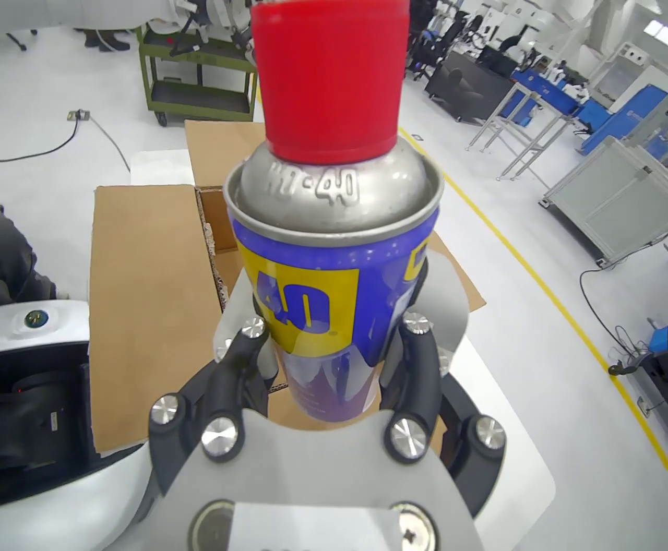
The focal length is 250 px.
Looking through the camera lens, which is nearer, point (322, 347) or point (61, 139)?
point (322, 347)

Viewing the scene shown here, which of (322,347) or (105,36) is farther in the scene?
(105,36)

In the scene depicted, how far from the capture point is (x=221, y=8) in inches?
15.09

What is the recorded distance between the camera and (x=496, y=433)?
2.58 inches

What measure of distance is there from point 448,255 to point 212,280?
34.7cm

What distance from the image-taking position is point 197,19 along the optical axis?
408 millimetres

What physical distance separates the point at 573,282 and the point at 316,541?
2.979 metres

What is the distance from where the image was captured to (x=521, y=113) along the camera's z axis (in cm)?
288.1

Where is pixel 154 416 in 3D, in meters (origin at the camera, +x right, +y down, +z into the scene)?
(-0.050, 0.043, 0.071)

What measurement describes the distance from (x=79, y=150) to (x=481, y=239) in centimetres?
273.0

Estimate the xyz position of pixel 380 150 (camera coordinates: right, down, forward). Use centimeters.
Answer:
(1.4, -3.0, 6.2)

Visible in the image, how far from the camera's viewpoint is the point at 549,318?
1.684 metres

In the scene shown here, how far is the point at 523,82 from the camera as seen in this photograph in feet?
7.807

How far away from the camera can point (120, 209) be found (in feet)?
0.976

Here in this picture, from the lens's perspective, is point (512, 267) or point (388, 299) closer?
point (388, 299)

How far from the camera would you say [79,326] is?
57.8 centimetres

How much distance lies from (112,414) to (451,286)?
0.271 m
